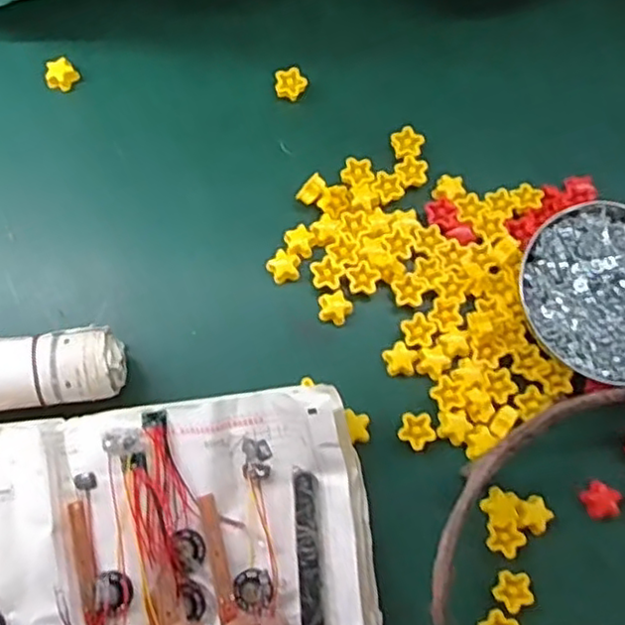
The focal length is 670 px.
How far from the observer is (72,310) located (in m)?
0.51

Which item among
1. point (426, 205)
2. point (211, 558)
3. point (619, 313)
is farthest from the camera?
point (426, 205)

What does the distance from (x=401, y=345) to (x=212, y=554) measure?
205 millimetres

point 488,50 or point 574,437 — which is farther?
point 488,50

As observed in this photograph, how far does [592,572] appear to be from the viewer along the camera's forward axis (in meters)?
0.48

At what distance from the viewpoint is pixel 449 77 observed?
0.58 metres

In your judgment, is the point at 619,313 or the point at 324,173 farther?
the point at 324,173

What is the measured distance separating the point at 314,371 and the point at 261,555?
14.0cm

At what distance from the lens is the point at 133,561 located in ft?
1.45

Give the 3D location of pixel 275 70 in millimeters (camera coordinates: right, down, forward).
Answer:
(-32, -206, 571)

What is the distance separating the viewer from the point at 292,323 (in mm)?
527

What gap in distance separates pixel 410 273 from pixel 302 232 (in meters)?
0.09

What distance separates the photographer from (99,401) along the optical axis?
47.4 cm

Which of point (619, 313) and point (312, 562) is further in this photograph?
point (619, 313)

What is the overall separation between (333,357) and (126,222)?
0.20 m

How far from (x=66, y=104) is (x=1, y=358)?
0.23 metres

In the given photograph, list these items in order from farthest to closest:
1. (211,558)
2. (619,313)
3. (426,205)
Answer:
(426,205), (619,313), (211,558)

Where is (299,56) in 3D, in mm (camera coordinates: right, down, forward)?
(-12, -220, 575)

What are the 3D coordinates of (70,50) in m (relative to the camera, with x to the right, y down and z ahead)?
(-0.208, -0.226, 0.572)

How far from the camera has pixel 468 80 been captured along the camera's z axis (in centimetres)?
57.5

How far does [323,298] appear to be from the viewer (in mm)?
515

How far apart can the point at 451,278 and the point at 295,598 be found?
0.863 feet

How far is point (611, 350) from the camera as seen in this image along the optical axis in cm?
48.4
